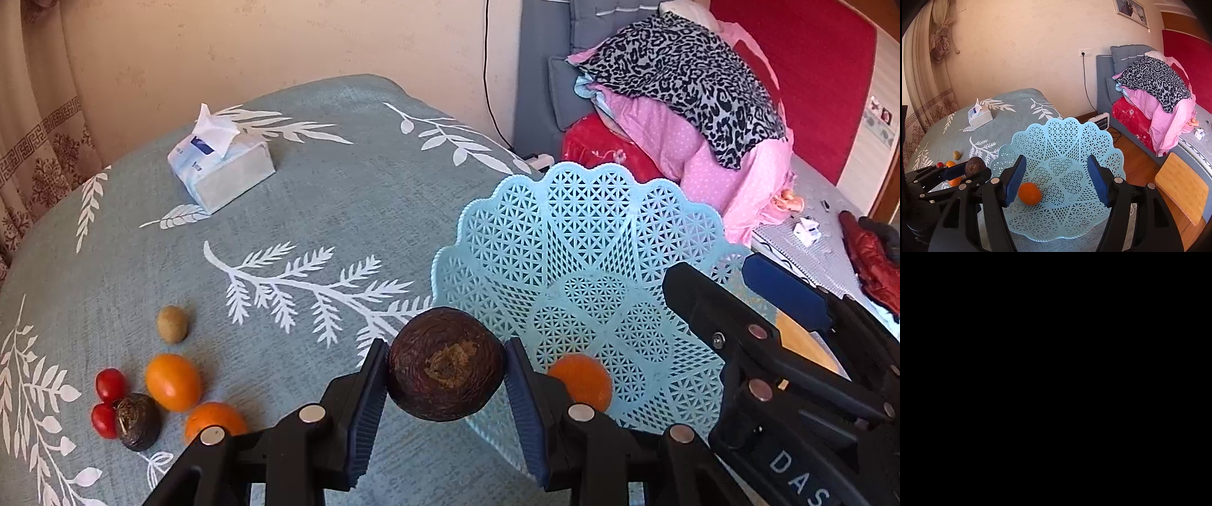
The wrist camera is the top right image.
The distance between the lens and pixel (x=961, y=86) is 89.0 cm.
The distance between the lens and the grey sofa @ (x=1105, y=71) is 126.5 cm.
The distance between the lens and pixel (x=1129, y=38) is 121.9 cm.
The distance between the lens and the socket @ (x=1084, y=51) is 117.7 cm.
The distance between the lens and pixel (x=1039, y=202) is 16.8 cm.
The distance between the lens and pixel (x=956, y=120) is 44.6 cm.
